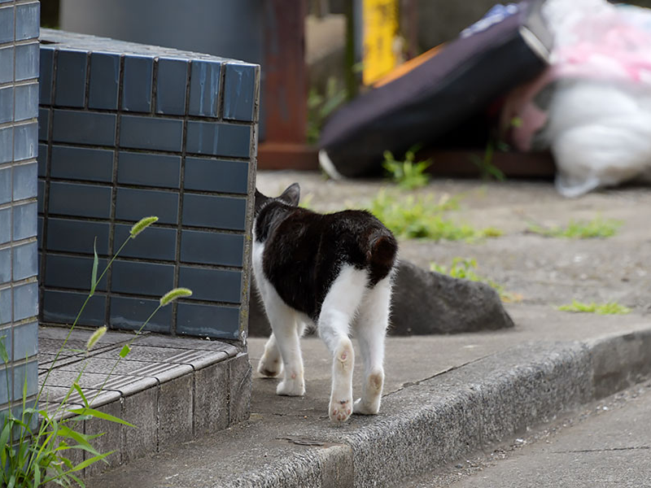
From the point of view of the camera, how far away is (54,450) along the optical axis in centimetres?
396

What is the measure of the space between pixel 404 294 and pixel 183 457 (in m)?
3.45

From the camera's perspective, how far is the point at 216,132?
522cm

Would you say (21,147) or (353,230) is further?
(353,230)

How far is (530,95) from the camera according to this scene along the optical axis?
1548cm

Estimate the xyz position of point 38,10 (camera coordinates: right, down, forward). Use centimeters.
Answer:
(-57, -46, 396)

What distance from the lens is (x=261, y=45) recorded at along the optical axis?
630 inches

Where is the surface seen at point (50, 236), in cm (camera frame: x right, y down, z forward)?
(-77, -2, 559)

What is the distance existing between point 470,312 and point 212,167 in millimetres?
3057

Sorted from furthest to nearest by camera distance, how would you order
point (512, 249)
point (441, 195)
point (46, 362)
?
point (441, 195)
point (512, 249)
point (46, 362)

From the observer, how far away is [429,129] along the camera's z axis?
51.0 feet

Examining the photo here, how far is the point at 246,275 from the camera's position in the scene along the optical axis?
530 cm

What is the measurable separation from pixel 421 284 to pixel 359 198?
20.9 feet

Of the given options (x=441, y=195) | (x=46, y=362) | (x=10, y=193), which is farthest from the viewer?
(x=441, y=195)

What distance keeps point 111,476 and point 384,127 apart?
1109 cm

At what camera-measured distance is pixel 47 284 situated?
5.64 meters

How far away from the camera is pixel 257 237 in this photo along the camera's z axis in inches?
244

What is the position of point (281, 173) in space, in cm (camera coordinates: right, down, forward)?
(-37, -58, 1655)

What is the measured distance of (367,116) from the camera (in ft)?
50.5

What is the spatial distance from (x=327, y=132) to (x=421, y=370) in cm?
952

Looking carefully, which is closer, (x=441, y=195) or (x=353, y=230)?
(x=353, y=230)

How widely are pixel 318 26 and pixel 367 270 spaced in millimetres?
17009

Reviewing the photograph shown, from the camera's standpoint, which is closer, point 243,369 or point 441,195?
point 243,369
